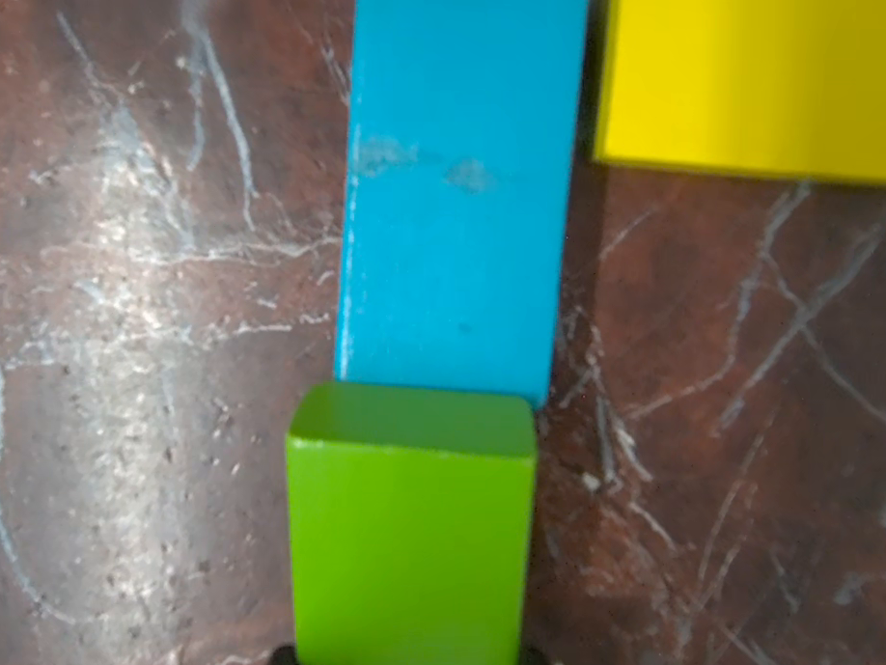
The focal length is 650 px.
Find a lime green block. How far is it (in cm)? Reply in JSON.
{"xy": [407, 461], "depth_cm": 7.6}
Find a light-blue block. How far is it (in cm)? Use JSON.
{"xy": [471, 12], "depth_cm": 8.3}
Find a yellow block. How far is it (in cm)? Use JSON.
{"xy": [774, 68], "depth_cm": 8.3}
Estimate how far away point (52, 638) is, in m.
0.113
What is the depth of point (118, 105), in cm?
10.3
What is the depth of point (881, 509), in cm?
10.1
